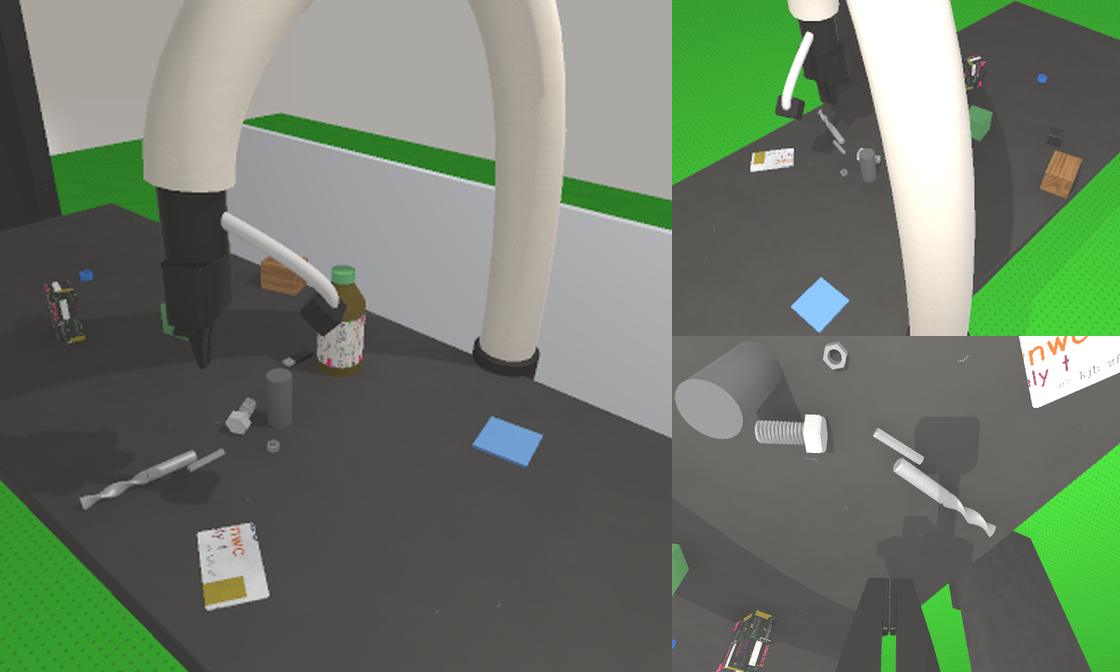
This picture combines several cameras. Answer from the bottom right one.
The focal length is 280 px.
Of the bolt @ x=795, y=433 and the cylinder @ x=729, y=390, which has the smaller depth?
The closer one is the cylinder.
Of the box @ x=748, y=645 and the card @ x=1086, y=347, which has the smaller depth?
The closer one is the card.
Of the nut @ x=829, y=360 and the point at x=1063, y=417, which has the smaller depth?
The closer one is the nut @ x=829, y=360.
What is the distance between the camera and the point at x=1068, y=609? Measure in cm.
230.5 centimetres, roughly.
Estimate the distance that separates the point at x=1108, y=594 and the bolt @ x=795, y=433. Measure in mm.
Looks like 2679 millimetres.
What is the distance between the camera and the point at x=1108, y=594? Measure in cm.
About 214.9 centimetres.
